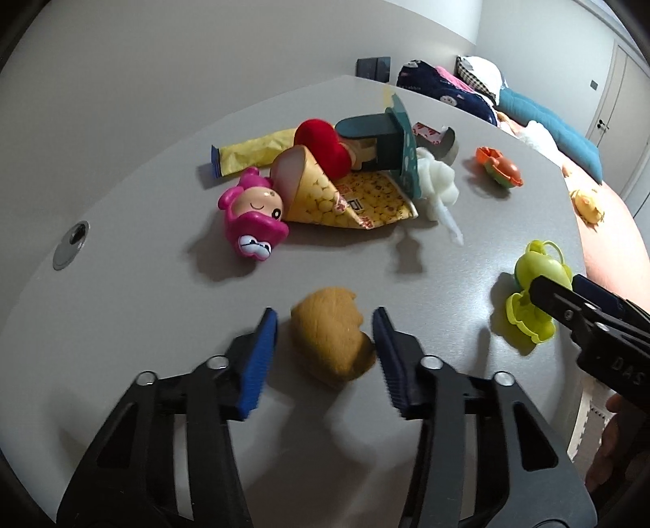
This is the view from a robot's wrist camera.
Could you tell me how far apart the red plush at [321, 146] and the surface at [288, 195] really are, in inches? 1.5 inches.
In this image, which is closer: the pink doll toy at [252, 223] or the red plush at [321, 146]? The pink doll toy.
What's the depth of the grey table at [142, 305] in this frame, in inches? 5.1 inches.
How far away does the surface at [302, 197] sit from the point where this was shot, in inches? 5.6 inches.
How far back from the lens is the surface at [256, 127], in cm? 26.6 centimeters.
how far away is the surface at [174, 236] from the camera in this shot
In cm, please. 16.3 centimeters.
